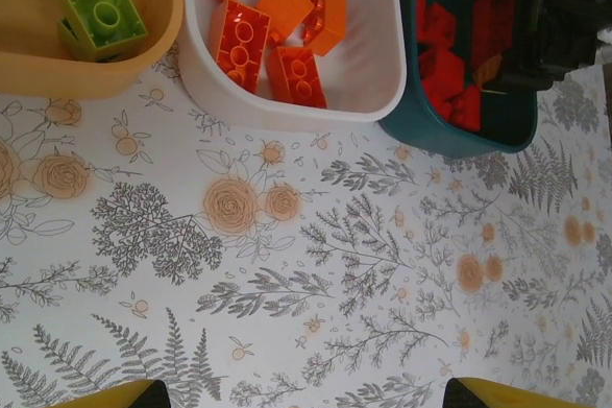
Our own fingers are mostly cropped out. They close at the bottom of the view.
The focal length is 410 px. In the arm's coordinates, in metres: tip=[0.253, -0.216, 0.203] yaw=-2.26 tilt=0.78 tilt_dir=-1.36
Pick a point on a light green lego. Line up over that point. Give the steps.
Light green lego: pixel (101, 29)
Where the gripper would land: (147, 341)
Offset right in the picture ≈ -0.039 m
Offset up in the picture ≈ 0.168 m
Picture right, in the arm's axes = (cos(yaw), sin(yaw)) = (cos(-2.26), sin(-2.26)) = (-0.636, -0.772)
Picture up, in the arm's axes = (-sin(yaw), cos(yaw)) = (0.772, -0.636)
Move = offset right × picture right + offset up × picture up = -0.039 × (-0.636, -0.772) + 0.168 × (0.772, -0.636) = (0.154, -0.077) m
New position = tip + move = (0.253, -0.216) + (0.154, -0.077) = (0.407, -0.293) m
Length of the move = √(0.154² + (-0.077)²) = 0.172 m
Lined up to begin with (within 0.02 m)? 0.172 ≥ 0.02, so no
